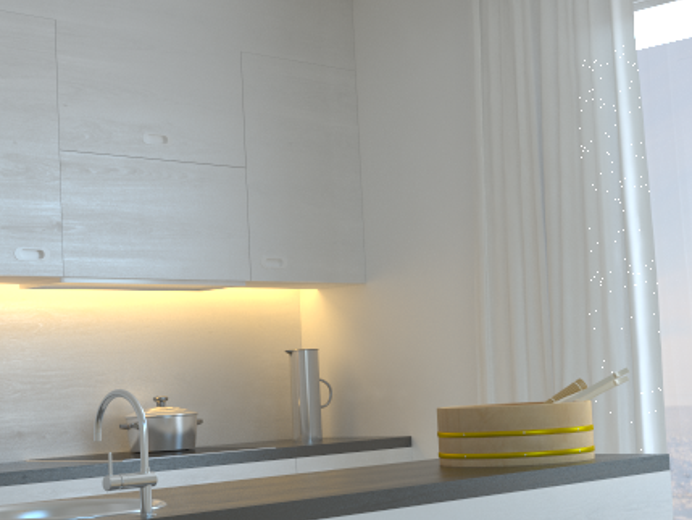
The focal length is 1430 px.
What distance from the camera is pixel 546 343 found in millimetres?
4878

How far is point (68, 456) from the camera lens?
5048 millimetres

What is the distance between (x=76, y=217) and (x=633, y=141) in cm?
185

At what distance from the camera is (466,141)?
17.3ft

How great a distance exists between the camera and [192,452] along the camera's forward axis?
479 centimetres

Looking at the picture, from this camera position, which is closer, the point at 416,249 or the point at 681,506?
the point at 681,506

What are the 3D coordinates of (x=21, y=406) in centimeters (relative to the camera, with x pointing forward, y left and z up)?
(494, 112, -50)

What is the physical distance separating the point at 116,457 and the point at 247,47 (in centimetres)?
161

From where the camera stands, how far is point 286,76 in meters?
5.43

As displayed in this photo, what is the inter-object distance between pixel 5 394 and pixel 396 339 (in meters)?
1.50

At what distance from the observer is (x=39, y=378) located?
4.99 meters

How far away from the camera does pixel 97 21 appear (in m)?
4.84

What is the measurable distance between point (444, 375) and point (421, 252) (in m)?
0.48

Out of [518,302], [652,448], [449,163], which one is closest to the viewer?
[652,448]

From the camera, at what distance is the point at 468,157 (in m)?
5.27

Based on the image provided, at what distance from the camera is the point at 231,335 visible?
5.63m

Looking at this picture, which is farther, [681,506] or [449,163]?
[449,163]

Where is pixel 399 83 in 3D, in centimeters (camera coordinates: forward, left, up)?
(553, -21, 68)

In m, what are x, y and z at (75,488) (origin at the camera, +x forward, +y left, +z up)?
(4.36, 0.83, -0.70)

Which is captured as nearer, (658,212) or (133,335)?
(658,212)

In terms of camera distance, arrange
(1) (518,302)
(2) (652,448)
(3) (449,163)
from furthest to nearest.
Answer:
(3) (449,163) → (1) (518,302) → (2) (652,448)

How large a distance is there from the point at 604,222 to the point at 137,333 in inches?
69.9

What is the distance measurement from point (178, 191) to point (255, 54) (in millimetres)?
669
